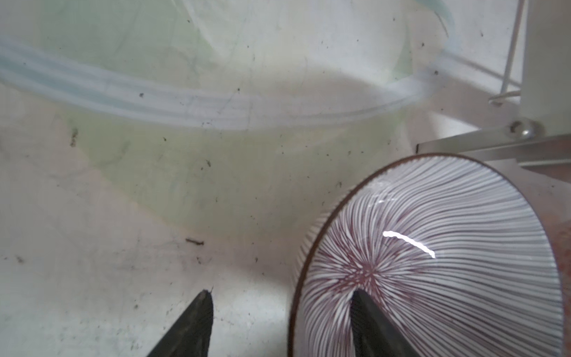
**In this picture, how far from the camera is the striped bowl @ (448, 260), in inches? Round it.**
~5 in

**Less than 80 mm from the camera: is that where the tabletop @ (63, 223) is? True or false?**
false

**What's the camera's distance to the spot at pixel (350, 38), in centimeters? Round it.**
~14 cm

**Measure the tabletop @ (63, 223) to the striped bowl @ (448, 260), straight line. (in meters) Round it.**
~0.18 m

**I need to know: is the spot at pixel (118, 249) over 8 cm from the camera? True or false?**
true

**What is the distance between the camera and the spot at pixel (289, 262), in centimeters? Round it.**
~13 cm

